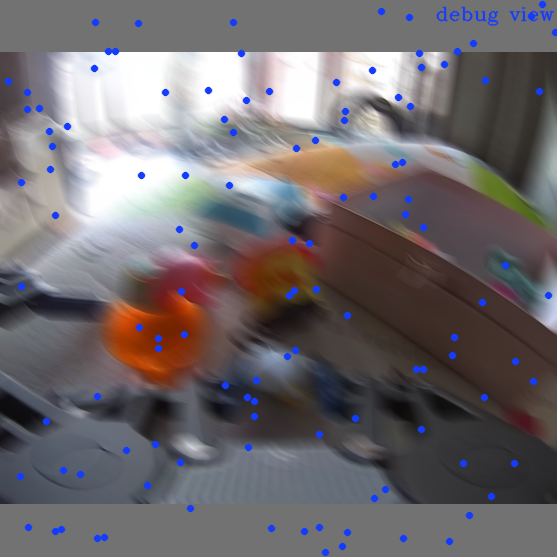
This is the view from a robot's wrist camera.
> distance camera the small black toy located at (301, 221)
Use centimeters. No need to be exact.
26 centimetres
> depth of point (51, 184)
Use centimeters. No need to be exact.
113 centimetres
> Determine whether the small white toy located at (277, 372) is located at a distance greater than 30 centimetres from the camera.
no
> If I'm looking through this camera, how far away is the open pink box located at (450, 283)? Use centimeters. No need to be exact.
15 centimetres
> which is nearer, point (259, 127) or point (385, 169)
point (385, 169)
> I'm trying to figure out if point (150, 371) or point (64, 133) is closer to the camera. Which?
point (150, 371)
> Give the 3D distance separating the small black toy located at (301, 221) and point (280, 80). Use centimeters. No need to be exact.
266 centimetres
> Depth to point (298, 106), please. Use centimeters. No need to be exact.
235 centimetres
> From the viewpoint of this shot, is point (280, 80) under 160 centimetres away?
no
